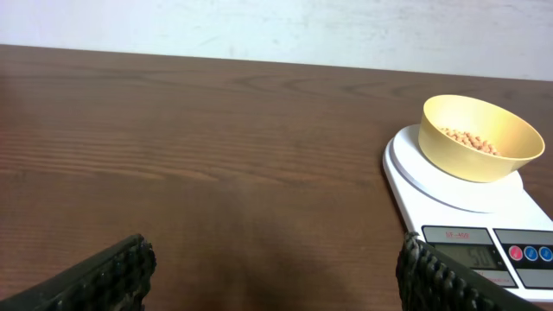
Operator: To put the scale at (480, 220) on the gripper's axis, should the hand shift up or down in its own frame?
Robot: down
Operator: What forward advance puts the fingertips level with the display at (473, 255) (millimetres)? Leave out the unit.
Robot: 116
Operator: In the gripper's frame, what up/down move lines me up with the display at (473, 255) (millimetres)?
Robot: down 119
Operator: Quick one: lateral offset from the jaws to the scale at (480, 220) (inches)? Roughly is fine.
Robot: right 8
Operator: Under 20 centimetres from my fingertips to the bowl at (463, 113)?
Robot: No.
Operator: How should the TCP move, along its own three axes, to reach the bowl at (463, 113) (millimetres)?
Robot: right 229, down 33 and forward 263
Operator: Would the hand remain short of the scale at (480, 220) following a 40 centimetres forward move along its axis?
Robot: No.
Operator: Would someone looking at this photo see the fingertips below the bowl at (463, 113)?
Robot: Yes.
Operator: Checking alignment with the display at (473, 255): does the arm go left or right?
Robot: right
